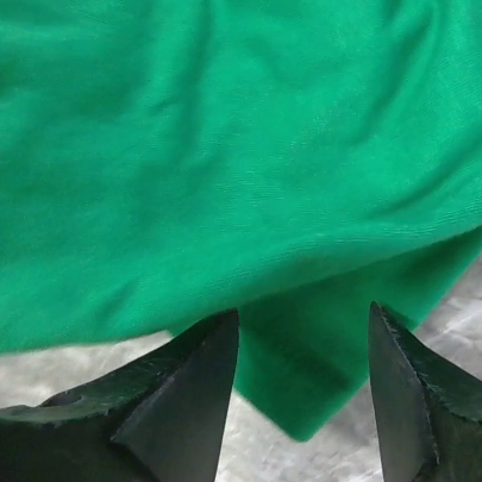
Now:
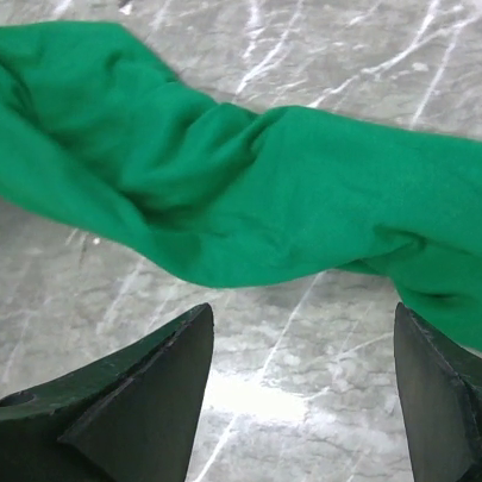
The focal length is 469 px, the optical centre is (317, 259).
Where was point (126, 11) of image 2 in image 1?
out of view
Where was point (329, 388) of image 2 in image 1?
out of view
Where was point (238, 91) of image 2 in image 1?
out of view
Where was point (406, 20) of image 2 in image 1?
out of view
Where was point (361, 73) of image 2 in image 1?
out of view
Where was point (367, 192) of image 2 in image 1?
out of view
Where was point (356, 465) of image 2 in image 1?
out of view
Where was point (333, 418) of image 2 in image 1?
out of view
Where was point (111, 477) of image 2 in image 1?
on the gripper
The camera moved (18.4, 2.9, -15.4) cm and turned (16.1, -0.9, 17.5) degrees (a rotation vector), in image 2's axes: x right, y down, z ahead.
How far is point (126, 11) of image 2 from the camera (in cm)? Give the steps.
In image 1: out of view, so can't triangulate
Depth by eye ≈ 31.4 cm
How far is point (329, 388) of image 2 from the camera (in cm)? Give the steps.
In image 1: out of view, so can't triangulate
Depth by eye ≈ 26.9 cm
